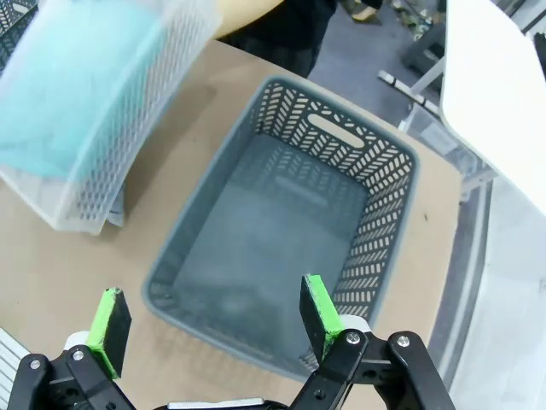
Depth reading at the white side table @ (495, 95)? Tell me briefly. Answer: About 69.4 centimetres.
Need the closer of point (331, 26) and point (378, 221) to the camera. Tell me briefly. Answer: Looks like point (378, 221).
Give me the range from the camera to point (250, 219). Tell me briefly. Answer: Point (250, 219) sits about 42.2 centimetres away.
How far does point (471, 218) lie from the point of view of this shot? Tell me briefly. Answer: 162.7 centimetres or so.
how far apart the white side table @ (495, 95) and point (134, 246)
Tell me briefly. Answer: 97.1 centimetres
Along the camera's depth axis, how much farther is point (409, 51) than point (134, 246)? Tell me briefly. Answer: by 145.5 centimetres
In this picture, how far from the camera is point (320, 99)? Tell me briefly. Answer: I'd estimate 36.1 centimetres.
How far is it from point (331, 26) over to point (471, 218)? Tell me briefly. Answer: Close to 154.8 centimetres.
